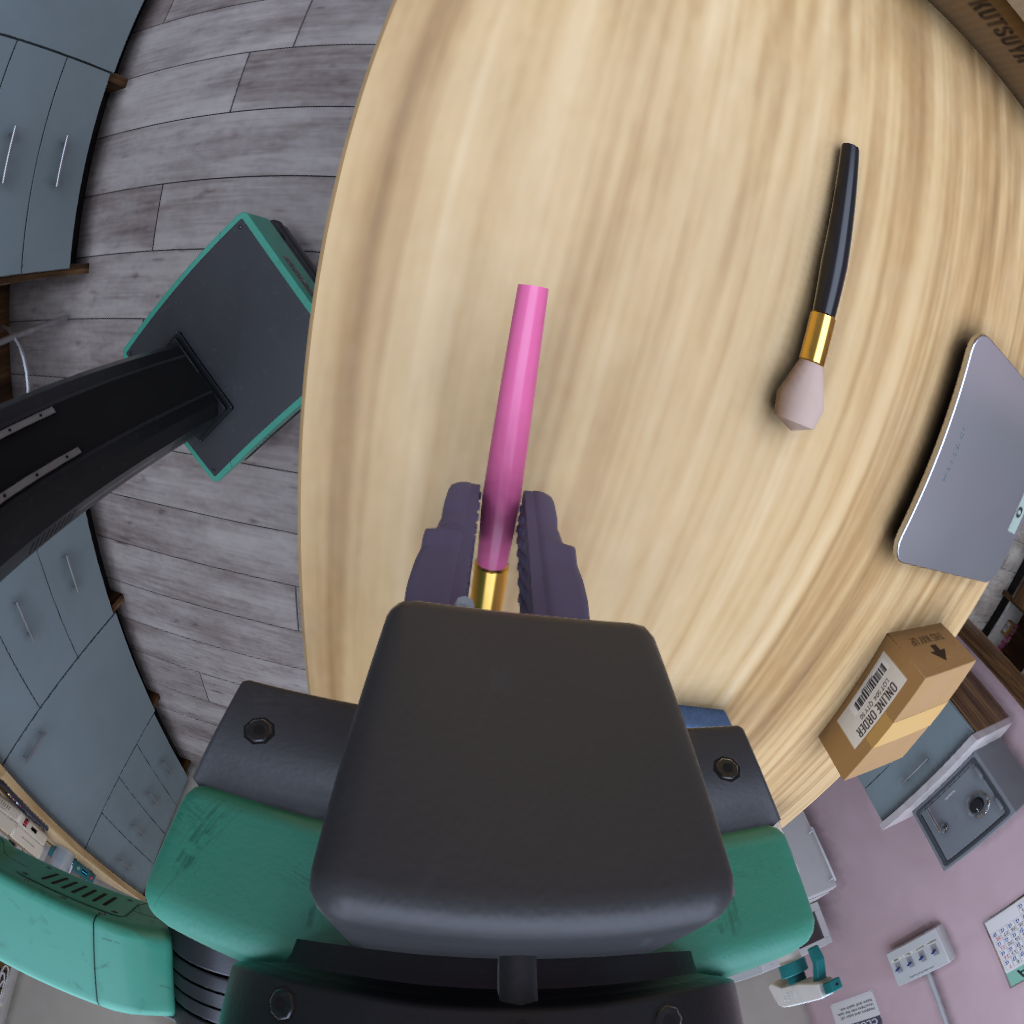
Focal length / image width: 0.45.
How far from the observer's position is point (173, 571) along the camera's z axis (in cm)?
124.1

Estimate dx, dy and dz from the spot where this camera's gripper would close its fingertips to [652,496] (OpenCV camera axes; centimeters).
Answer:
(7.5, -0.6, 5.1)

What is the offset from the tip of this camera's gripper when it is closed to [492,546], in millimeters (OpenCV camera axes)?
(-2, 14, -7)

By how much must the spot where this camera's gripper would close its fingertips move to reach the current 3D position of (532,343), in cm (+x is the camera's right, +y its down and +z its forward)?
(1.1, -5.0, -3.5)

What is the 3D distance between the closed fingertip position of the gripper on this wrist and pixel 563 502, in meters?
0.058

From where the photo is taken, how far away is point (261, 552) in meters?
1.223

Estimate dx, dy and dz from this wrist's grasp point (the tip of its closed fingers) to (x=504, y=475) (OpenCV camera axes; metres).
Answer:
(0.002, -0.010, -0.019)

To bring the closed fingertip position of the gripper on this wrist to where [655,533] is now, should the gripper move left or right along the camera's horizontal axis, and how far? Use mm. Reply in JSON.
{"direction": "right", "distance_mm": 79}

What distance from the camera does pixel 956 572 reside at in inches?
9.67

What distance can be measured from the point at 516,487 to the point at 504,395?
0.103 feet

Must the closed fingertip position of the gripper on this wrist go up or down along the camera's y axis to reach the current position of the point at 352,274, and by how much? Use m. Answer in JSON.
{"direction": "up", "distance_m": 0.098}

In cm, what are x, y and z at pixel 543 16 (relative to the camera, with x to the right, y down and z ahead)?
(1.4, -21.5, 11.3)

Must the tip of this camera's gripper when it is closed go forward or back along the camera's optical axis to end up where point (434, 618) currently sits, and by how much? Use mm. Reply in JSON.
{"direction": "back", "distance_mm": 121}

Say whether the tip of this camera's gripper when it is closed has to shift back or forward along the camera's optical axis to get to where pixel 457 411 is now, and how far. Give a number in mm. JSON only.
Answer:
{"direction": "forward", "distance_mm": 28}

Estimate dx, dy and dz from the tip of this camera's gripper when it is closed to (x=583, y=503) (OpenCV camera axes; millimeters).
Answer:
(39, -2, 51)

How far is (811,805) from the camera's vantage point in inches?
67.64

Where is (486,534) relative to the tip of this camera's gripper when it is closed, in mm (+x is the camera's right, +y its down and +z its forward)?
(-4, 10, -8)

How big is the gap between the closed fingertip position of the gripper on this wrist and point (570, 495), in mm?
59

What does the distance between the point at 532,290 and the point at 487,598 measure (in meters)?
0.110
